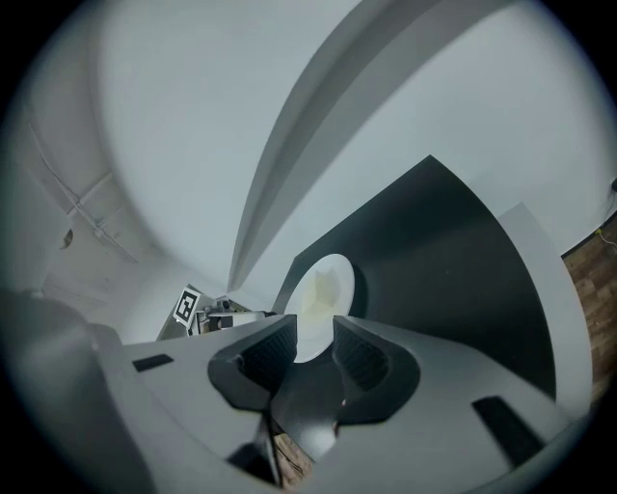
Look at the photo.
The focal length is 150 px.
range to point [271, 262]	1.015 metres
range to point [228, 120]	0.239 metres
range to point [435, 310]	0.105 metres
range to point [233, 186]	0.386 metres
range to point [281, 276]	1.152 metres
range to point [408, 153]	0.296 metres
